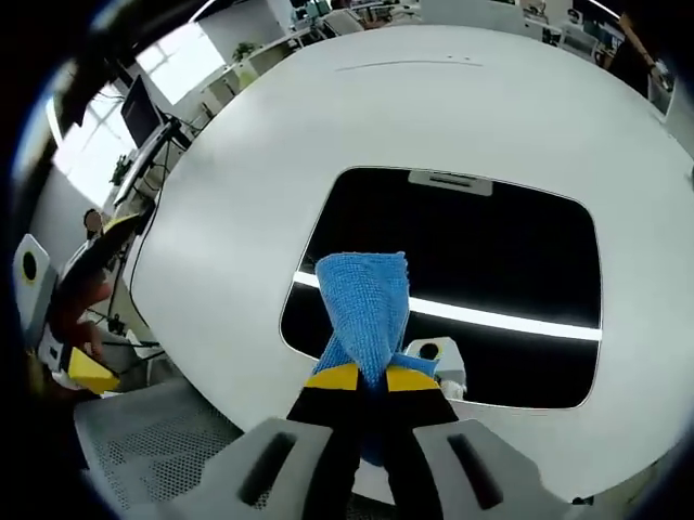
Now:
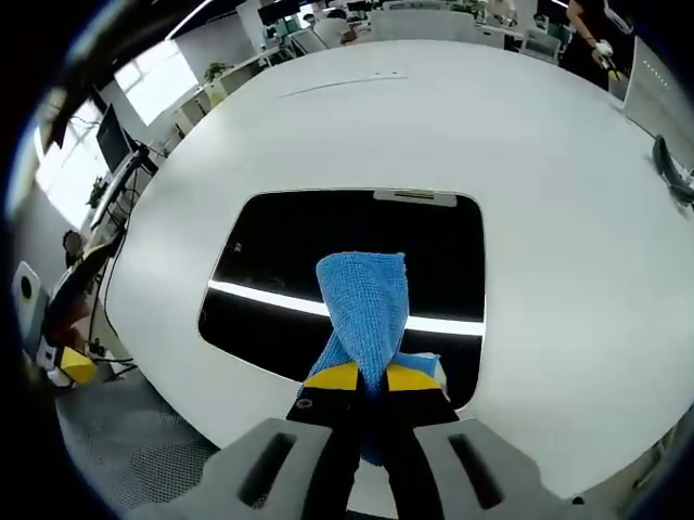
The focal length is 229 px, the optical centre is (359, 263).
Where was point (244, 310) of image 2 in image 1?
hidden
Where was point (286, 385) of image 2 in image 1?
hidden
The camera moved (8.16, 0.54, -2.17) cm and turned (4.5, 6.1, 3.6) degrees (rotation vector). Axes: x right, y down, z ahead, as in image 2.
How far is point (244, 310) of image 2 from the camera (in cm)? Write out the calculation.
Same point in image 1: hidden, so can't triangulate
Depth by eye ≈ 16.2 cm
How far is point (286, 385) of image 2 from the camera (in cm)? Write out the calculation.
Same point in image 1: hidden, so can't triangulate
Depth by eye ≈ 13.5 cm
